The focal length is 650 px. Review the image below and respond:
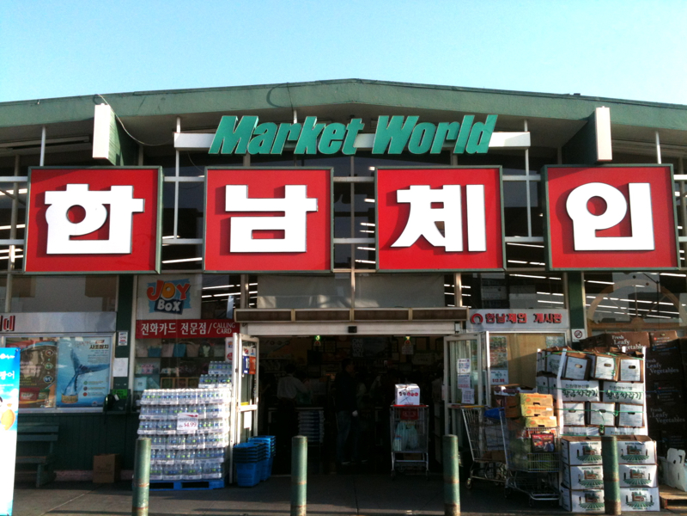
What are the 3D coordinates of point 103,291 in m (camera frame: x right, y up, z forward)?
(-4.43, -0.63, 12.05)

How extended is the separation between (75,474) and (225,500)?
3.49 m

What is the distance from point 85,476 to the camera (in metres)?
11.3

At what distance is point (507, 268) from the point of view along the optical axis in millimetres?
11953

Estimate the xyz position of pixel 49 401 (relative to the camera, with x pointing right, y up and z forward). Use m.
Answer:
(-5.28, -2.57, 11.71)

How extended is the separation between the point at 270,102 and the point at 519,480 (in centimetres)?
752

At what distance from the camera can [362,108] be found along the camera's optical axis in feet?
39.3

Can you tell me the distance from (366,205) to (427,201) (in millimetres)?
1520

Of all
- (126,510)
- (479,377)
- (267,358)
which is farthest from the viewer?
(267,358)

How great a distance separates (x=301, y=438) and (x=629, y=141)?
28.4 ft

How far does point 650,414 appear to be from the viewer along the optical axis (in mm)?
10594

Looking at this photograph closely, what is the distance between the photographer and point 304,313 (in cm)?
1155

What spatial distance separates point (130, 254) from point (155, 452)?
3.25 meters

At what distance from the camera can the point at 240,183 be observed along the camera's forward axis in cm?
1117

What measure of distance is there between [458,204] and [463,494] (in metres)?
4.67

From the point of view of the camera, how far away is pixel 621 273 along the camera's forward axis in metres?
12.3

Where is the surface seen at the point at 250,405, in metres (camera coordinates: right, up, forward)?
(-1.70, -2.68, 11.88)

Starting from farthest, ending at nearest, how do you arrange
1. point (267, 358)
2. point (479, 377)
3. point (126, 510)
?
1. point (267, 358)
2. point (479, 377)
3. point (126, 510)

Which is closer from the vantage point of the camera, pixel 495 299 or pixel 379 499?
pixel 379 499

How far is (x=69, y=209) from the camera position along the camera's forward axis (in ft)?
36.1

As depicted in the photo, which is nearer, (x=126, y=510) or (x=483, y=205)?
(x=126, y=510)

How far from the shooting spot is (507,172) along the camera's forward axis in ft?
41.7
